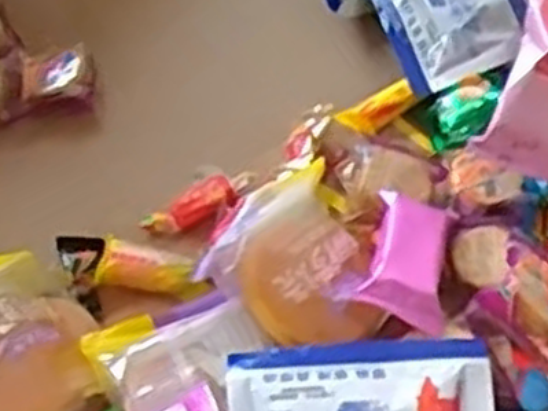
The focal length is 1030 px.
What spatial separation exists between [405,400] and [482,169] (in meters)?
0.16

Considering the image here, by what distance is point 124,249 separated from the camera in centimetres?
55.8

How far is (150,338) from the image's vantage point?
1.670 feet

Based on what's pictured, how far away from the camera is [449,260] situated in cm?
52.0

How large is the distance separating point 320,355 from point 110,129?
338mm

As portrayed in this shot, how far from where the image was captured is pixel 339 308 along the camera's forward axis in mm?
488

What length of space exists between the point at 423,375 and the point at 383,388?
0.02 metres

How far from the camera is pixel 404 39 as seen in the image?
0.62m

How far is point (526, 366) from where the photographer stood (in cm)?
47.5

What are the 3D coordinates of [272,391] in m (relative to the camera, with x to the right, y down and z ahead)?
(-0.001, 0.082, 0.455)

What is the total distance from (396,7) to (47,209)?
308 millimetres

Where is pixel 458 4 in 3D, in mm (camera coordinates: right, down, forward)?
(108, -118, 606)

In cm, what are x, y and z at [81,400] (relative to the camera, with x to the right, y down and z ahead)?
(-9.2, 9.4, 50.1)

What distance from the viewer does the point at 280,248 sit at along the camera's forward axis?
494 mm

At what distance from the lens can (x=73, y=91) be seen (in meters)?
0.64

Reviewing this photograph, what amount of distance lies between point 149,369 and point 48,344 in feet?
0.16

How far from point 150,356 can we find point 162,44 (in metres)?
0.30

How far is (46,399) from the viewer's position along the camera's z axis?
49.0cm
